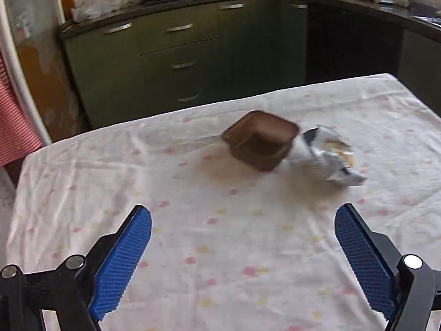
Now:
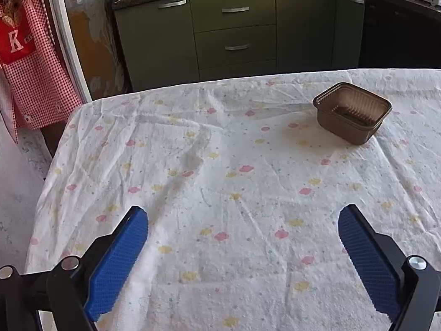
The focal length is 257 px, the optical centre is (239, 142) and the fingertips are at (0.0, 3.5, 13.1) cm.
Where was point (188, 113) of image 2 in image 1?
[117, 157]
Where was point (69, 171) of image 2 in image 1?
[28, 217]
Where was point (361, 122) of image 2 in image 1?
[269, 148]
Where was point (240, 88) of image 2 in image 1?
[160, 128]
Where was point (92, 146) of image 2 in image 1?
[43, 193]
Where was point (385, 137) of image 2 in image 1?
[297, 159]
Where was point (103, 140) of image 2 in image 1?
[50, 187]
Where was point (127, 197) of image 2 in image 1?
[72, 237]
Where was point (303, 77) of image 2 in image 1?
[219, 109]
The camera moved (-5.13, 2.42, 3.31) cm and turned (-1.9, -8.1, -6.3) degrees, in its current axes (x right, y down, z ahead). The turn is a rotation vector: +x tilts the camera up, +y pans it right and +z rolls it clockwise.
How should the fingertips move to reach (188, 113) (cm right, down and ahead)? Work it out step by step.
Match in image 1: (117, 157)
Lens distortion: too large to triangulate
Estimated depth: about 26.8 cm
Right of the camera = (x - centre x) * depth / focal length = (188 - 239) * 26.8 / 257 = -5.3 cm
Down from the camera = (y - centre y) * depth / focal length = (113 - 142) * 26.8 / 257 = -3.0 cm
From the fingertips = (right, down, depth) - fingertips = (-5.3, -3.0, 26.8) - (0.0, 3.5, 13.1) = (-5.3, -6.5, 13.7) cm
Between the fingers? no
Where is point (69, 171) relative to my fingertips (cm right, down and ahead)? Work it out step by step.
Match in image 1: (28, 217)
Lens distortion: too large to triangulate
Estimated depth: about 21.8 cm
Right of the camera: about -17.2 cm
Down from the camera: about 3.0 cm
From the fingertips = (right, down, depth) - fingertips = (-17.2, 3.0, 21.8) - (0.0, 3.5, 13.1) = (-17.2, -0.5, 8.7) cm
Between the fingers? no
